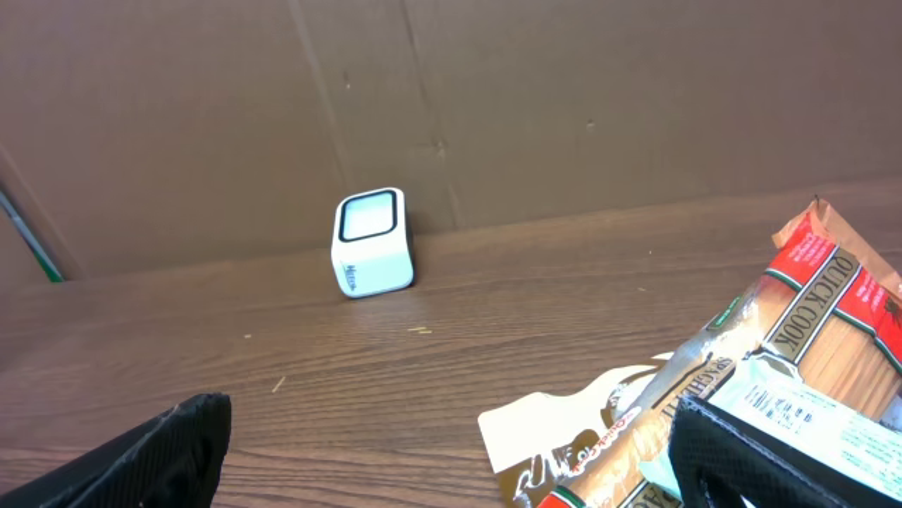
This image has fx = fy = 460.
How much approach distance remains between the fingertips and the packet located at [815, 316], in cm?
about 13.2 cm

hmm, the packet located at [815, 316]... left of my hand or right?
right

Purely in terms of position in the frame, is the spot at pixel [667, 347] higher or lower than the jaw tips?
higher

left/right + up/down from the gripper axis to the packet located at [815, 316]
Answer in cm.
right 19.3 cm, down 5.9 cm

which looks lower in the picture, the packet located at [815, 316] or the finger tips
the finger tips

